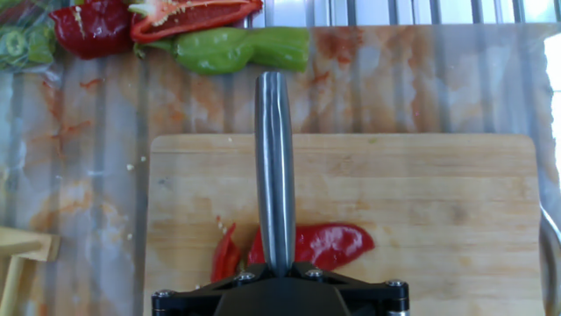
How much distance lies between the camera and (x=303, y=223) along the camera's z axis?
1.121ft

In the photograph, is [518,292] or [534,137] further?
[534,137]

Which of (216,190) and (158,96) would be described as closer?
(216,190)

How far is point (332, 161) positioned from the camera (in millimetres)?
349

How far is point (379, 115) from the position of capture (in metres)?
0.37

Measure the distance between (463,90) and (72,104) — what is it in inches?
14.52

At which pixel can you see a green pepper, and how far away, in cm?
(237, 48), 35.2 cm

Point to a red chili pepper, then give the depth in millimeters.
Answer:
(329, 244), 325 millimeters

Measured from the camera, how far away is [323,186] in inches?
13.63

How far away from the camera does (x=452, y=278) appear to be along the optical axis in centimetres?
33.4

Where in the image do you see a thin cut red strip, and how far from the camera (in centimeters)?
(224, 257), 32.7 centimeters

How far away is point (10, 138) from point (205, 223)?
0.21 m

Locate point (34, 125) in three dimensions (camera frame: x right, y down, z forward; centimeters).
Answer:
(-23.6, -3.6, 37.5)

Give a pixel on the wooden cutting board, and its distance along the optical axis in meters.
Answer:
(438,202), 0.343 meters

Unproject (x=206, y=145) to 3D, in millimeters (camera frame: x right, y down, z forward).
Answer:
(-69, -16, 353)

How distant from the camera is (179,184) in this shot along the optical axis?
0.35 m

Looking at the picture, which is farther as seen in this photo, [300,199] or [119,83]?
[119,83]

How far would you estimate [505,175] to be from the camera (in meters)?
0.34

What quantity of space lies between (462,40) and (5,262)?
0.47m

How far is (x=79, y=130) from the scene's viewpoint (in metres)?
0.37

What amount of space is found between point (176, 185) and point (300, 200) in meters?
0.11
